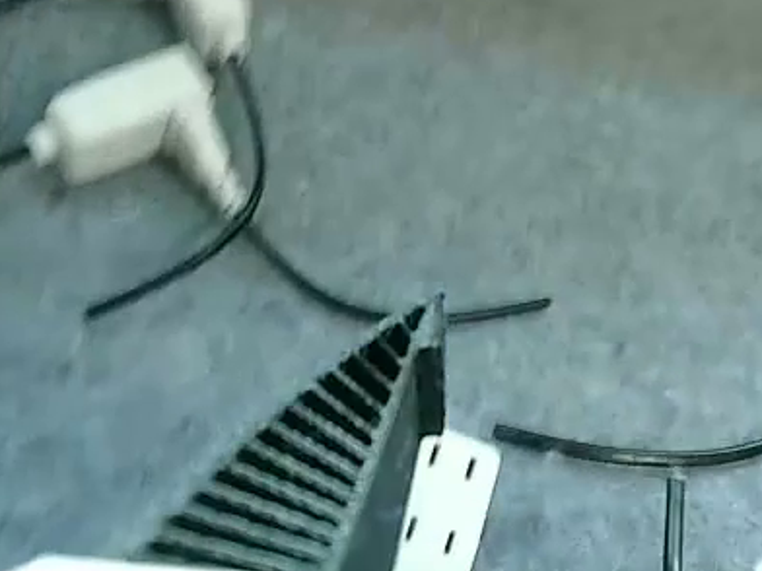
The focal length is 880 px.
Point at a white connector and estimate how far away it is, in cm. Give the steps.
Position in the image: (142, 109)
Opposite edges: (61, 173), (217, 125)
Size in the image = √((217 - 61)² + (173 - 125)²) = 163 px
Real size ≈ 5.2 cm
Depth = focal length · real size / size in the image = 880 · 5.2 / 163 = 28.1 cm
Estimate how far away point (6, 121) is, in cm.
29.9
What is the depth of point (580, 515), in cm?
29.2
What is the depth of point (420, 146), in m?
0.356
